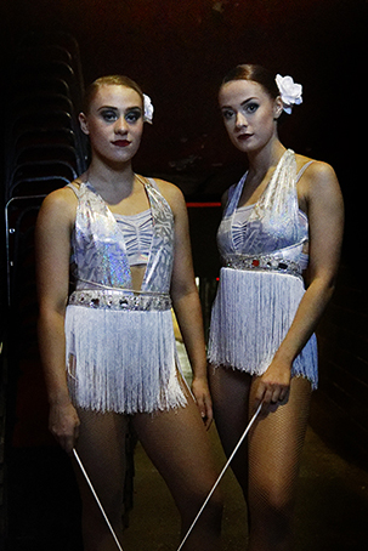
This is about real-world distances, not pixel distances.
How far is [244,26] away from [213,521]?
276 cm

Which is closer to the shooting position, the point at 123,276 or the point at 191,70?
the point at 123,276

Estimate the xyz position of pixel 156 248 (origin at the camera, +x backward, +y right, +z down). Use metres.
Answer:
(-2.18, -0.09, -0.08)

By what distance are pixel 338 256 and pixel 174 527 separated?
6.39 feet

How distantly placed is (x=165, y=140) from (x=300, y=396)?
9.43ft

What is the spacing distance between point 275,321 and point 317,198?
0.39 meters

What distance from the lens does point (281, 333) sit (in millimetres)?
2150

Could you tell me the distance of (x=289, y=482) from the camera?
2.03 m

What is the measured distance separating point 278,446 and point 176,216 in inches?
31.5

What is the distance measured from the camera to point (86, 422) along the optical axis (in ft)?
7.00

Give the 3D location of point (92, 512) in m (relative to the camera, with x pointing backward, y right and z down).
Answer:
(-2.18, -0.30, 0.77)

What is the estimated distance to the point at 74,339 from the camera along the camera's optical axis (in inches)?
83.9

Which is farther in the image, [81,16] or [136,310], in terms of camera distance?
[81,16]

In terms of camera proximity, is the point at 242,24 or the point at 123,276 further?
the point at 242,24

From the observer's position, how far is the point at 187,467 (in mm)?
2145

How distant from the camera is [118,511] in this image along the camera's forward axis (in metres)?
2.22

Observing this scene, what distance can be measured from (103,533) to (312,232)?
3.84ft

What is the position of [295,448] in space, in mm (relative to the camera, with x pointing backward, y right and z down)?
(-2074, 340, 527)

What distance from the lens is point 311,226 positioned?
213cm

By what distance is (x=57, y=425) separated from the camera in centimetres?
208

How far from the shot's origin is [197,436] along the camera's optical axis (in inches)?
85.4
